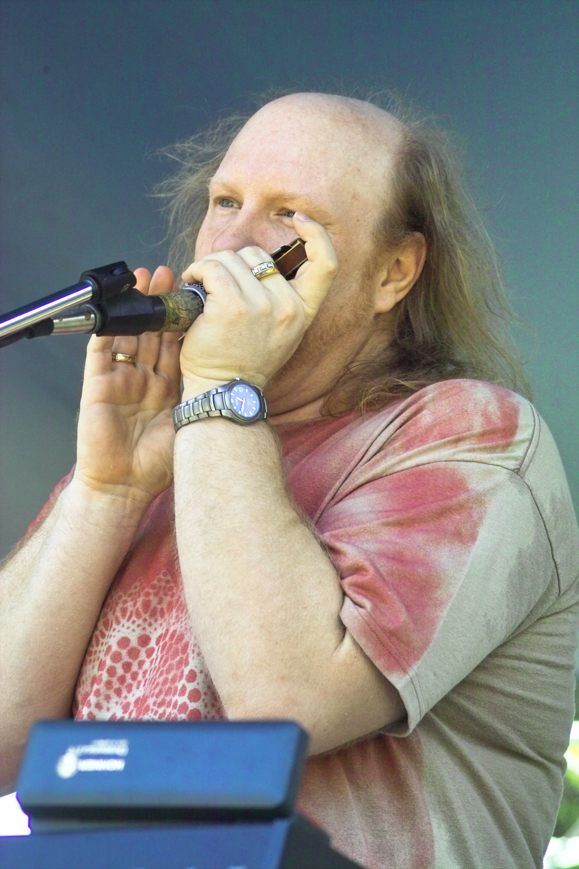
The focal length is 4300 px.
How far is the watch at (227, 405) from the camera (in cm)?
348.0
